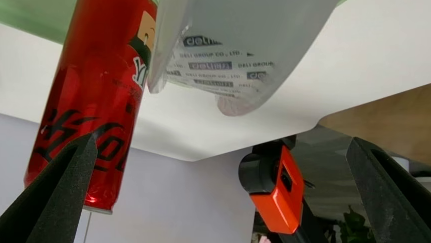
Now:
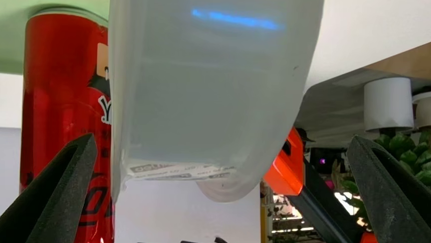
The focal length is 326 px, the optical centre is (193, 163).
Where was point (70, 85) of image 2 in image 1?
[112, 39]
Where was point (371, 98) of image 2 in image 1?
hidden
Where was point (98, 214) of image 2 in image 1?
[111, 163]
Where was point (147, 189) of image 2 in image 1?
[141, 206]
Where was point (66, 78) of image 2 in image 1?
[109, 32]
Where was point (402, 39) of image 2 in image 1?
[417, 72]
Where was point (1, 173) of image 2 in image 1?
[1, 160]
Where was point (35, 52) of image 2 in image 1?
[86, 6]
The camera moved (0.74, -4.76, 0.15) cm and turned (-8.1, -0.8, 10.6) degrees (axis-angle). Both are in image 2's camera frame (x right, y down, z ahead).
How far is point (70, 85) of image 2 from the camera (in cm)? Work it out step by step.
In image 1: (112, 39)
Lens distortion: small
Without the rotation = (112, 39) rotated by (8.1, 0.8, -10.6) degrees = (85, 2)
Disparity in y = 2 - 85 = -83 px
Pixels from centre = 2 - 163 = -161 px
Depth = (focal length * move down - pixels from centre * move ahead) / disparity = (326 * (-4.76) - (-161) * 0.15) / (-83) = (-1551.76 - (-24.15)) / (-83) = -1527.61 / (-83) = 18.4 cm
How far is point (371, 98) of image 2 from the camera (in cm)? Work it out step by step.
In image 1: hidden, so can't triangulate
Depth by eye: about 300.6 cm
